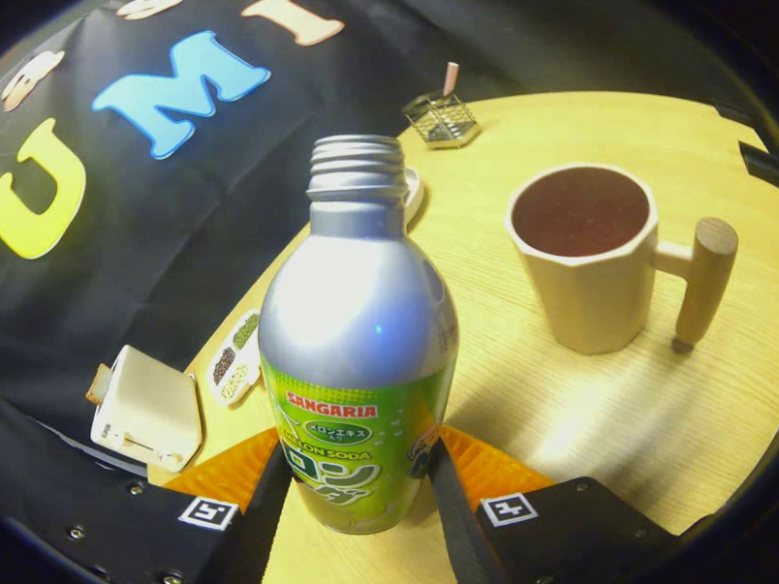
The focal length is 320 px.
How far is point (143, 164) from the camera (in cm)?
45.3
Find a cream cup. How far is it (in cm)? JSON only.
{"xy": [589, 259], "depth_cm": 11.0}
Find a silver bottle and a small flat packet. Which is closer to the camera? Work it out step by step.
Silver bottle: at (359, 330), depth ≈ 7.5 cm
Small flat packet: at (238, 359), depth ≈ 41.2 cm
Compare the depths: 7.5 < 41.2
Closer: silver bottle
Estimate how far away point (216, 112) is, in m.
0.488
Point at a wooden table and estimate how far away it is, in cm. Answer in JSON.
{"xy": [603, 427], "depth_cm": 14.0}
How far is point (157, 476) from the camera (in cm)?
37.5
